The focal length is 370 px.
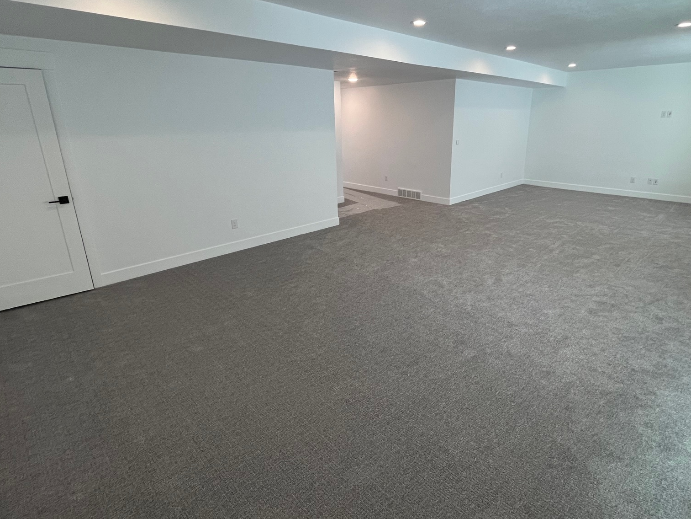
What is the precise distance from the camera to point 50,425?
7.31ft

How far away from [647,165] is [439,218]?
4674 mm

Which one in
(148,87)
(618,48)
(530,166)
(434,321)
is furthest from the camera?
(530,166)

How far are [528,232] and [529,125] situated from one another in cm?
450

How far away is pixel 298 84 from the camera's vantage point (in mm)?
4635

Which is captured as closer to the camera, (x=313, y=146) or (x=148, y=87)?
(x=148, y=87)

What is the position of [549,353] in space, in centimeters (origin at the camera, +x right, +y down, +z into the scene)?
(144, 65, 252)

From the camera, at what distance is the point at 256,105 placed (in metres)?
4.36

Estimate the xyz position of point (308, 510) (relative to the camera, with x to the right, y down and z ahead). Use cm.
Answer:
(-14, 105, 165)

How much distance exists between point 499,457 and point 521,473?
0.11 metres

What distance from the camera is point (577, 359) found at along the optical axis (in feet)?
8.02

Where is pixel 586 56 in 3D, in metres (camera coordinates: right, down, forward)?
(3.82, -3.20, 5.25)

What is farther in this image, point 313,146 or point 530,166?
point 530,166

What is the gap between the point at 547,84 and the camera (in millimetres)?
6790

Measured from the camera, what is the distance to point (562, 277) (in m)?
3.63

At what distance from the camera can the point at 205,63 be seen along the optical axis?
3.87 m

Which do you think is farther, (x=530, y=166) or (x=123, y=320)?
(x=530, y=166)

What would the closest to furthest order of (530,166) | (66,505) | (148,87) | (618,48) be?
(66,505) < (148,87) < (618,48) < (530,166)

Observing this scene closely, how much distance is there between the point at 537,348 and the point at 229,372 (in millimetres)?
2145

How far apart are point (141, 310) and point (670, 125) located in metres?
8.86

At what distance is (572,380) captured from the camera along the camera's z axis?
2.27m

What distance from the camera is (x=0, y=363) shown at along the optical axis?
9.17 feet

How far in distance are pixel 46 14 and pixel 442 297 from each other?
3.56m
